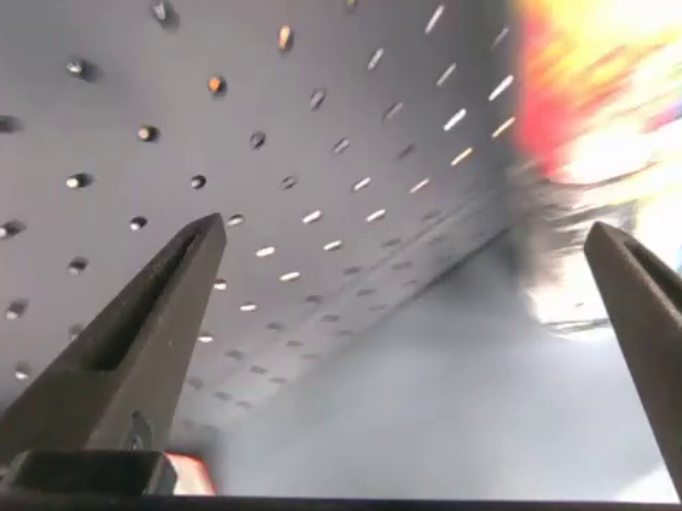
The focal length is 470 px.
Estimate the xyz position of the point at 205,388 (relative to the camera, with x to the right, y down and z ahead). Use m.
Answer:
(-0.071, 0.070, 0.246)

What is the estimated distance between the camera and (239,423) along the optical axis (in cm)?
28.2

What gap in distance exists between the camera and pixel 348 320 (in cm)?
26.8

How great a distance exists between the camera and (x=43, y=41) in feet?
0.37

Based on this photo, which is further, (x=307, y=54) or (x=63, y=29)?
(x=307, y=54)

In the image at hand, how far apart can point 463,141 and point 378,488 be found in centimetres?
18.2

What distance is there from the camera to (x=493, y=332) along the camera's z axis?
0.27 metres

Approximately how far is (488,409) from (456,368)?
1.10 inches

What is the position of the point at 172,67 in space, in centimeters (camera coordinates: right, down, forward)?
(-4.6, -5.2, 13.0)

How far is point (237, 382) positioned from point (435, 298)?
12.5 cm

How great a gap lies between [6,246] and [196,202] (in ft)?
0.19

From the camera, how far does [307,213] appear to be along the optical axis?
194 millimetres

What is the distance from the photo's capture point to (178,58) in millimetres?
130

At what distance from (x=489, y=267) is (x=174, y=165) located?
20.0 cm

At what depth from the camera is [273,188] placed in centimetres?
17.6

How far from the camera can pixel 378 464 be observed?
9.75 inches

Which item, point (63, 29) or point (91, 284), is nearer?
point (63, 29)

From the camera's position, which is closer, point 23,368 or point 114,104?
point 114,104

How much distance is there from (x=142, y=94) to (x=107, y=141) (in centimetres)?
1.7

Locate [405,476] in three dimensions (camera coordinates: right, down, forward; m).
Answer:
(0.034, 0.117, 0.241)

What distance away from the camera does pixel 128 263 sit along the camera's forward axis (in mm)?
169
